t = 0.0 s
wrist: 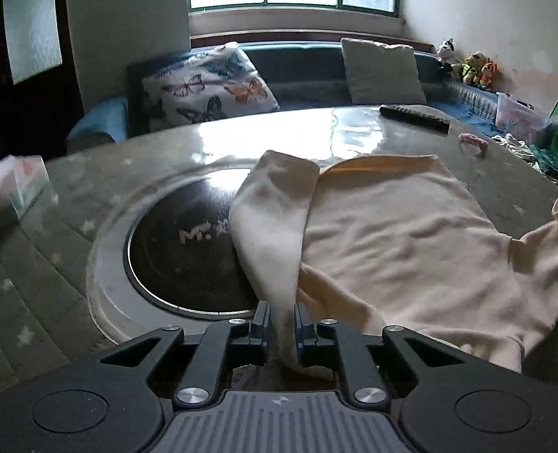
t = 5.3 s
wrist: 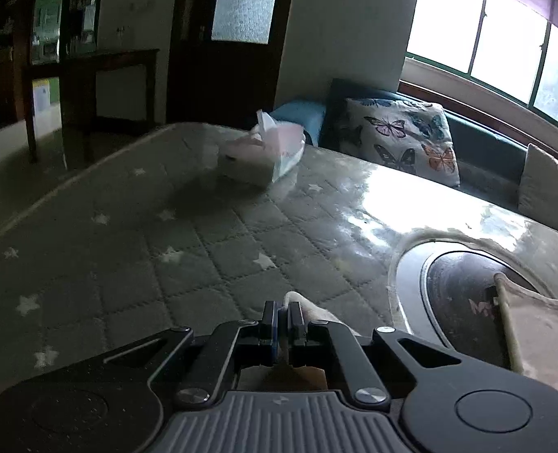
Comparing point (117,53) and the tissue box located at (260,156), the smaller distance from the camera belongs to the tissue box located at (260,156).
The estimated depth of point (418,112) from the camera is 150 centimeters.
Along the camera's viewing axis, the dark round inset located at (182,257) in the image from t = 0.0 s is 29 centimeters out.
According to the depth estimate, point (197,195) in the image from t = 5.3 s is 38 centimeters from the camera.
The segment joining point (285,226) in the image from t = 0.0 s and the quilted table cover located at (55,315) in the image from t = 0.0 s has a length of 25 centimeters.
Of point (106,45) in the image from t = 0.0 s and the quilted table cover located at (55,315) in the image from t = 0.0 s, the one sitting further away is point (106,45) in the image from t = 0.0 s.
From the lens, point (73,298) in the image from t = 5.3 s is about 21 centimeters away.
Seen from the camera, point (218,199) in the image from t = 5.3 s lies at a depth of 38 centimeters.
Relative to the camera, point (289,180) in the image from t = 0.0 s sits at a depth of 36 centimeters.
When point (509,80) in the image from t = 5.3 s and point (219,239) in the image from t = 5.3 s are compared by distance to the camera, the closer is point (219,239) in the image from t = 5.3 s.
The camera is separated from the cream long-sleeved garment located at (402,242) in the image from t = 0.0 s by 29 centimeters.
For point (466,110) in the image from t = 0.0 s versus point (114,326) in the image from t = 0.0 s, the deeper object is point (466,110) in the image from t = 0.0 s.
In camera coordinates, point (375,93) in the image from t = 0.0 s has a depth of 184 centimeters.
